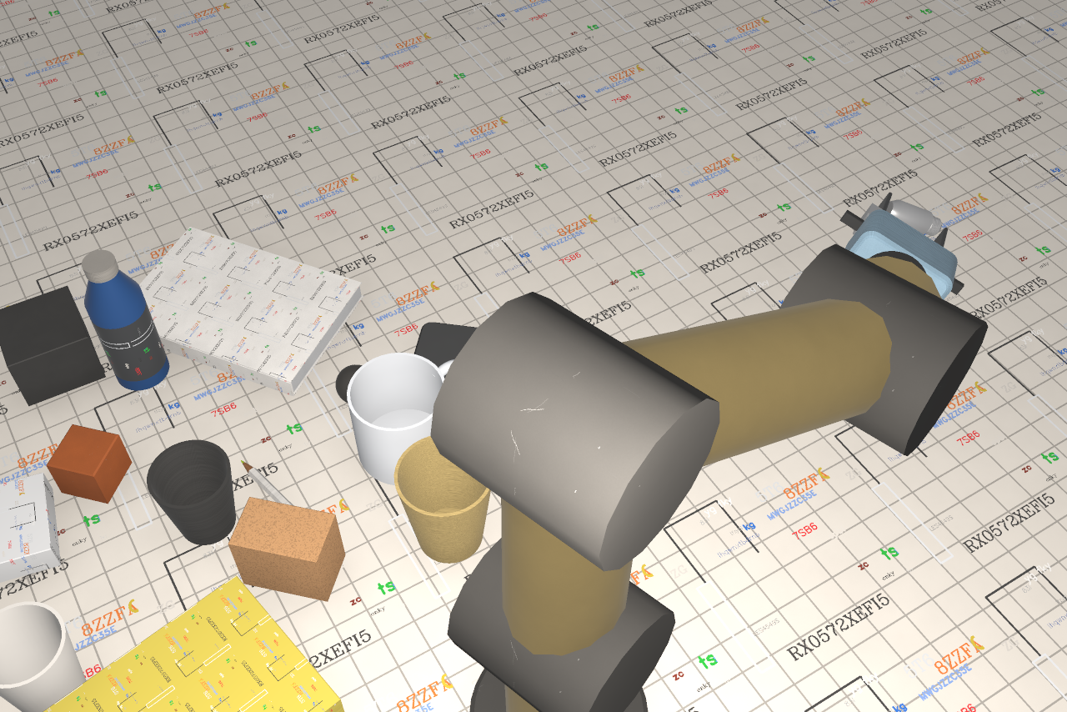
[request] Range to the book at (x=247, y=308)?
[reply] Relative to the camera, the book at (x=247, y=308) sits at a depth of 122.9 cm.
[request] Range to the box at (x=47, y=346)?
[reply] Relative to the camera, the box at (x=47, y=346) sits at a depth of 114.3 cm.
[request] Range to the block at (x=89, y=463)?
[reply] Relative to the camera, the block at (x=89, y=463) sits at a depth of 107.3 cm.
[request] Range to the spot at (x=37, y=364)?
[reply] Relative to the camera, the spot at (x=37, y=364) sits at a depth of 114.3 cm.
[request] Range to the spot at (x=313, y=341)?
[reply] Relative to the camera, the spot at (x=313, y=341) sits at a depth of 120.0 cm.
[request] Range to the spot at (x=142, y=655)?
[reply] Relative to the camera, the spot at (x=142, y=655) sits at a depth of 94.3 cm.
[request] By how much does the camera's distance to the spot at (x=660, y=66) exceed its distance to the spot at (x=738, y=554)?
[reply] The range offset of the spot at (x=660, y=66) beyond the spot at (x=738, y=554) is 45.7 cm.
